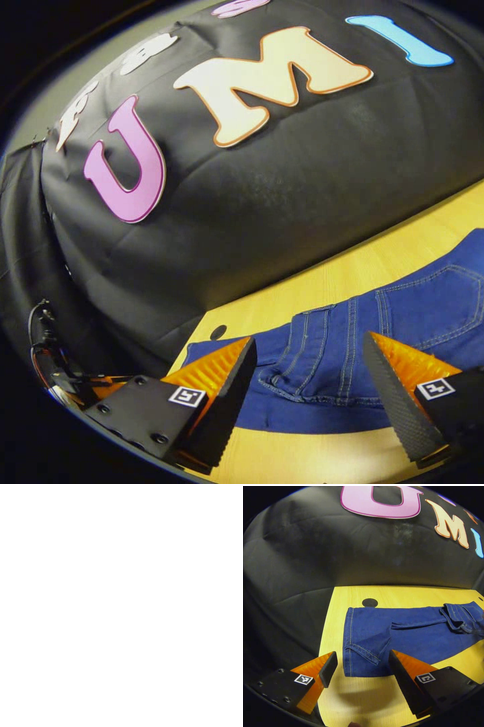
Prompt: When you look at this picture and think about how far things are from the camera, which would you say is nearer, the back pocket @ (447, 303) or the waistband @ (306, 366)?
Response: The closer one is the back pocket.

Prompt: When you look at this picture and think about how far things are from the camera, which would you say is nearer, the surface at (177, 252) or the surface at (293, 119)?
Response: The closer one is the surface at (293, 119).

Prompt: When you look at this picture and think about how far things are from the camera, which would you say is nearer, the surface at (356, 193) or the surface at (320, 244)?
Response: The closer one is the surface at (356, 193).

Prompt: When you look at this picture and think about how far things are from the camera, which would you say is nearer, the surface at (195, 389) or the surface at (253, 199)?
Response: The closer one is the surface at (195, 389).

